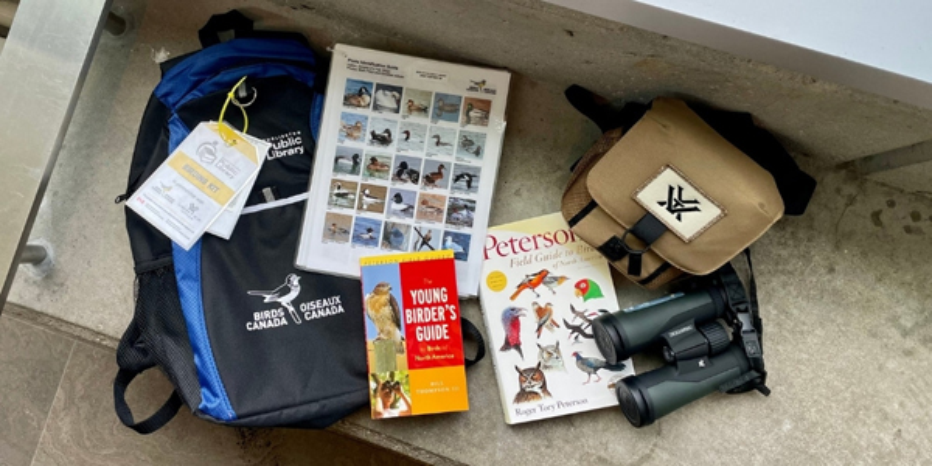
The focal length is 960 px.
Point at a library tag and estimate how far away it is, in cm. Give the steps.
Position in the image: (198, 182)
Edges: (153, 226), (244, 135)
Apparent span = √((244 - 153)² + (226 - 135)²) = 129 px
Real span ≈ 13.4 cm
Distance from the camera = focal length · real span / apparent span = 960 · 13.4 / 129 = 99.7 cm
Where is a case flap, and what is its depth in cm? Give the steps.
Position in the image: (685, 188)
Edges: (614, 146), (763, 232)
Apparent span = √((763 - 614)² + (232 - 146)²) = 172 px
Real span ≈ 17.0 cm
Distance from the camera = focal length · real span / apparent span = 960 · 17.0 / 172 = 94.9 cm
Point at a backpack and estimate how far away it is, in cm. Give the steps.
Position in the image: (250, 275)
Edges: (232, 11), (247, 424)
Apparent span = √((247 - 232)² + (424 - 11)²) = 413 px
Real span ≈ 43.0 cm
Distance from the camera = focal length · real span / apparent span = 960 · 43.0 / 413 = 100.0 cm
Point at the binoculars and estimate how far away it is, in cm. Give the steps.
Position in the image: (685, 347)
Edges: (615, 387), (758, 320)
Apparent span = √((758 - 615)² + (387 - 320)²) = 158 px
Real span ≈ 16.0 cm
Distance from the camera = focal length · real span / apparent span = 960 · 16.0 / 158 = 97.2 cm
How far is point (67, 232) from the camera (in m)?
1.048
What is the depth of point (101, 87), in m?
1.073
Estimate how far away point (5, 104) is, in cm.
86.0
